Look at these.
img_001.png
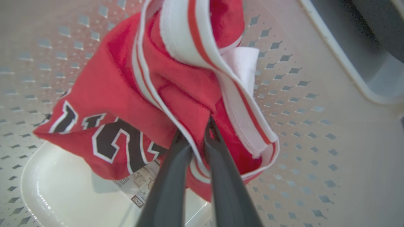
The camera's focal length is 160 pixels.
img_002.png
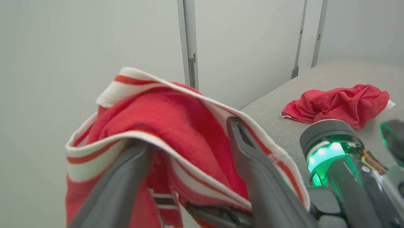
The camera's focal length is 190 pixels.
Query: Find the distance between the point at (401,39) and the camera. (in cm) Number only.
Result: 102.3
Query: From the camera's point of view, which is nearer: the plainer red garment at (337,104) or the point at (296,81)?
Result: plainer red garment at (337,104)
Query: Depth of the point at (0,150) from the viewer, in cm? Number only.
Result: 38.2
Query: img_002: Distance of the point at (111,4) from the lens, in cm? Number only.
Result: 45.8
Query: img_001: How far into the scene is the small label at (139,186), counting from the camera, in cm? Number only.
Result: 17.6
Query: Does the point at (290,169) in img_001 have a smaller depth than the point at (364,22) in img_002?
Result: Yes.
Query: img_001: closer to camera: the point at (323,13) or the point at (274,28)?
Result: point at (274,28)
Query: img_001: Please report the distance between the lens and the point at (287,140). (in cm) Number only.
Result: 15.2
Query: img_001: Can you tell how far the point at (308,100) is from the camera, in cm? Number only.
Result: 11.7
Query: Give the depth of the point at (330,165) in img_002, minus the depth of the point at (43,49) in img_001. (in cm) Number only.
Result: 4.6
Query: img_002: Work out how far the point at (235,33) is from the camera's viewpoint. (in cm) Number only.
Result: 86.2
